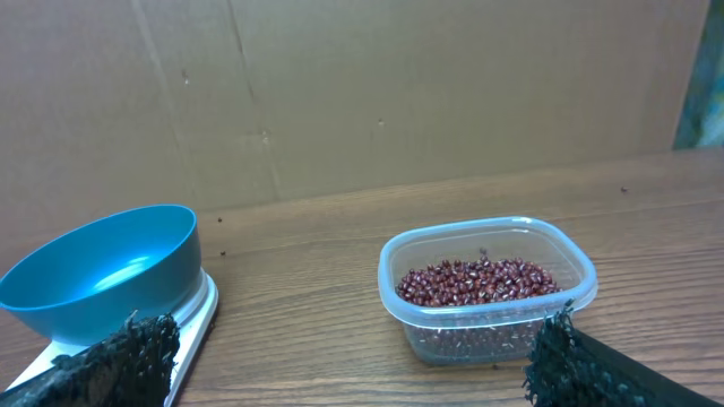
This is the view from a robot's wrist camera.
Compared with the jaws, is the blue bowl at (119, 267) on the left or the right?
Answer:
Left, that's it.
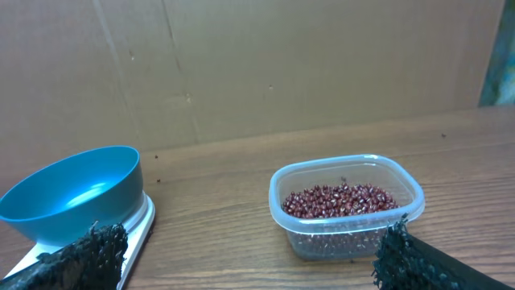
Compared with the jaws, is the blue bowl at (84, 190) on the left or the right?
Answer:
Left, that's it.
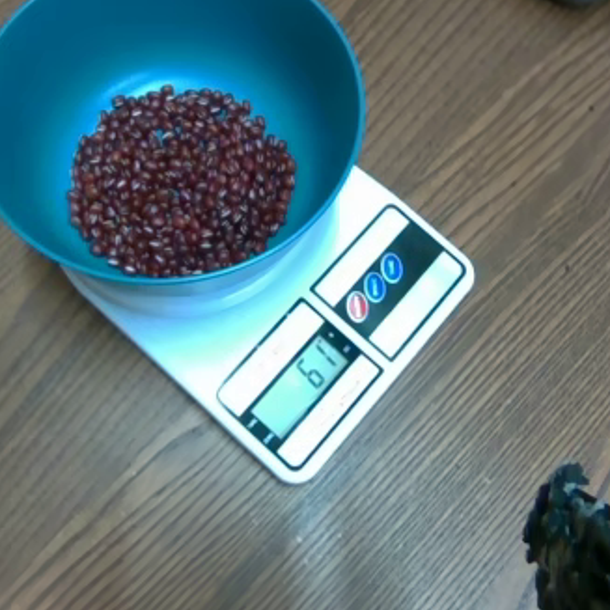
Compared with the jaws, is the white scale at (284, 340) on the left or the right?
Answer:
Right, that's it.
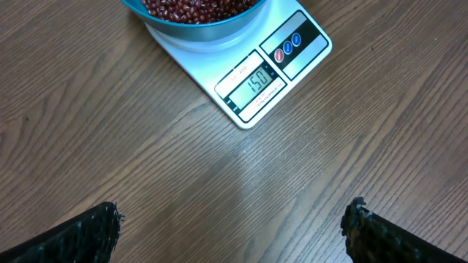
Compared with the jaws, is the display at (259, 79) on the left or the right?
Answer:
Right, that's it.
